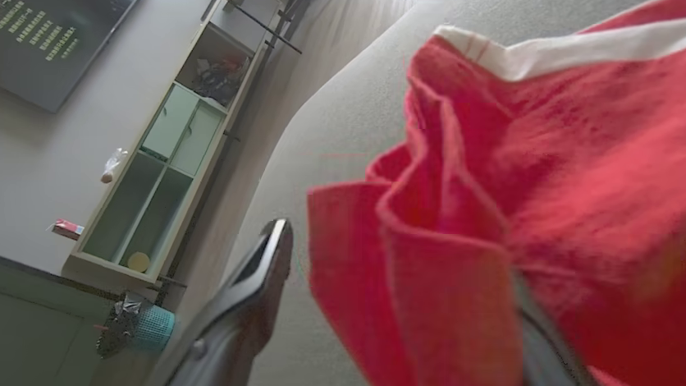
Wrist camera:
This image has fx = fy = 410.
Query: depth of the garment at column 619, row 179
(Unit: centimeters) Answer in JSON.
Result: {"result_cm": 10.6}
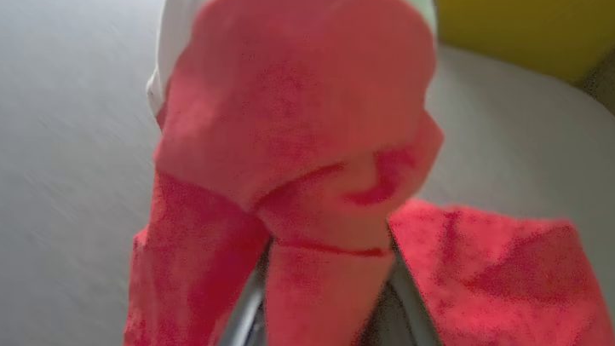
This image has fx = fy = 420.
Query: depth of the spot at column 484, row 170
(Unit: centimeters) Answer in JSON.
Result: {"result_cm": 30.5}
